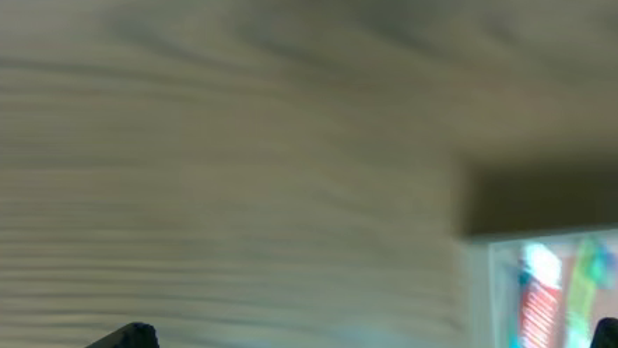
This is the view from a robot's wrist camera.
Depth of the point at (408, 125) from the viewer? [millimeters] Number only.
358
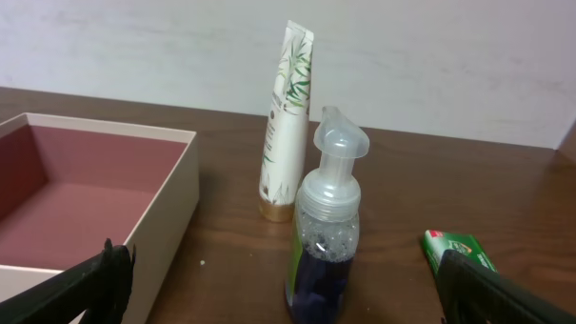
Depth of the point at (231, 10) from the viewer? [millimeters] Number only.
529
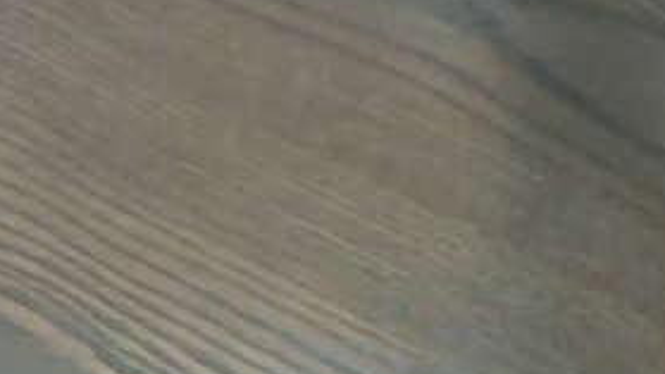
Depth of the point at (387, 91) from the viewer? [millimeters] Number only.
413
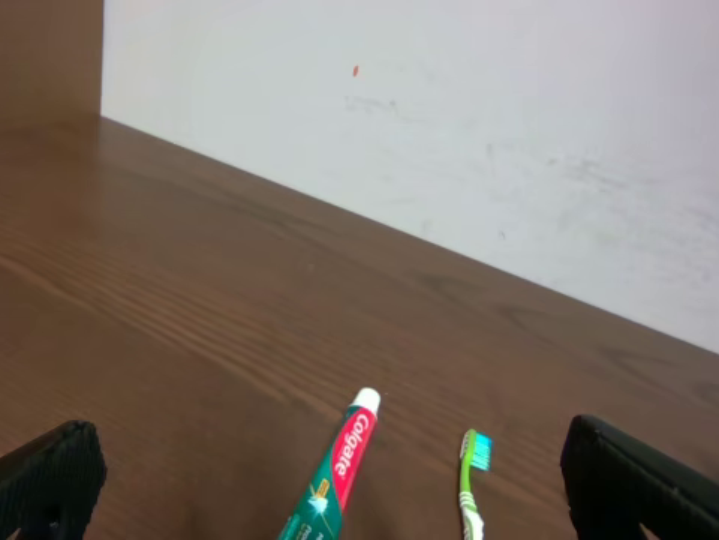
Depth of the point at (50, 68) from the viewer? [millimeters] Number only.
581
